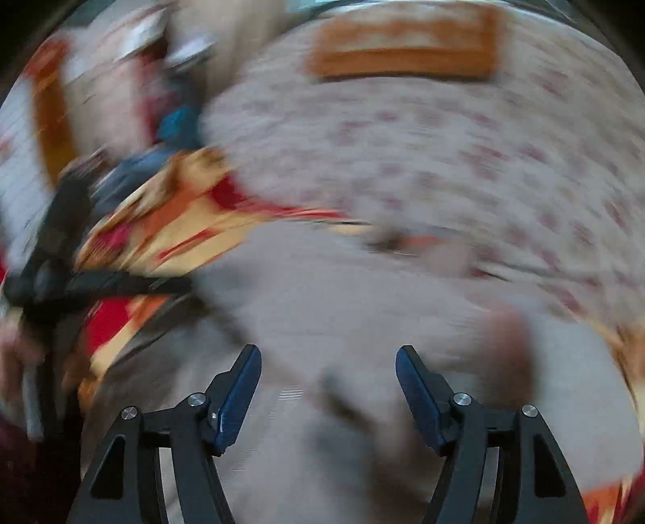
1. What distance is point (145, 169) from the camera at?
Approximately 48.4 centimetres.
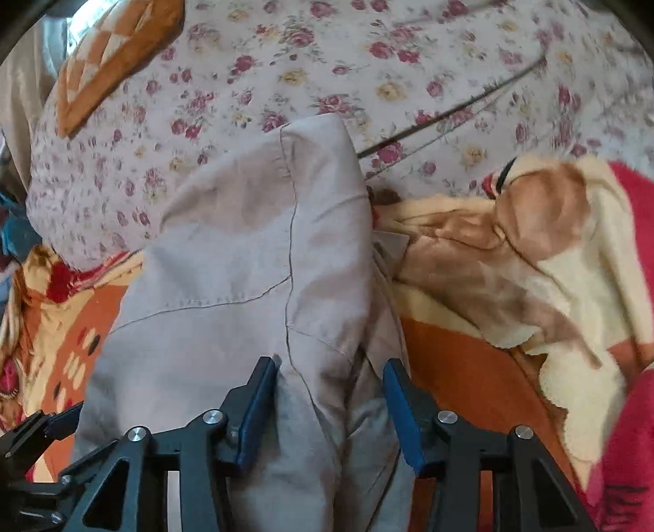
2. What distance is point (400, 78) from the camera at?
Approximately 20.9 centimetres.
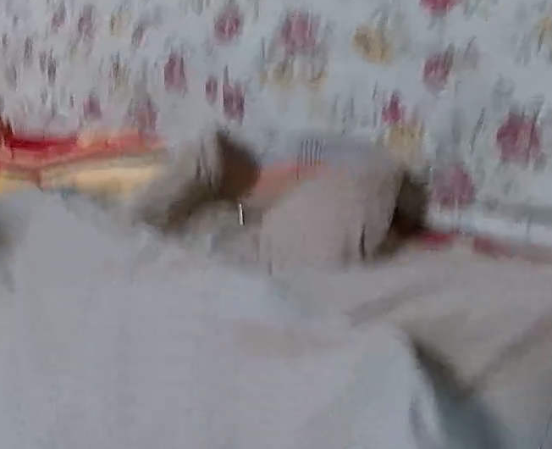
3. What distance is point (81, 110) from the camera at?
Approximately 48.0 centimetres.
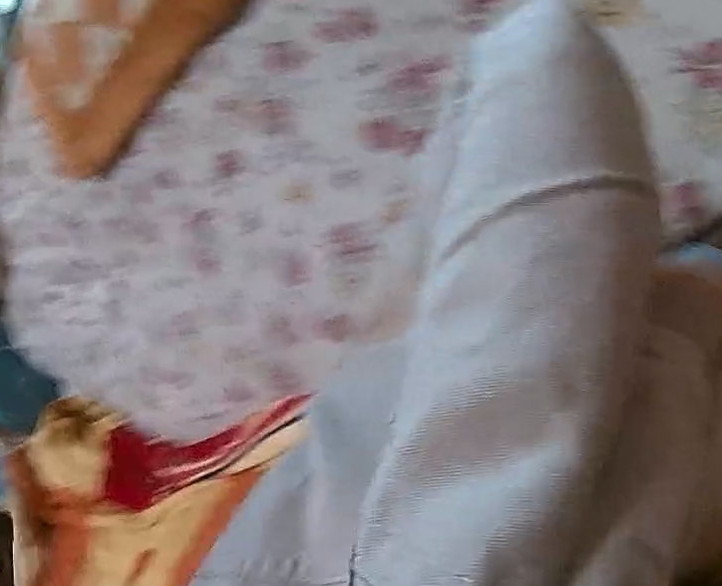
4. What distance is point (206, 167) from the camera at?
Approximately 51.4 centimetres.
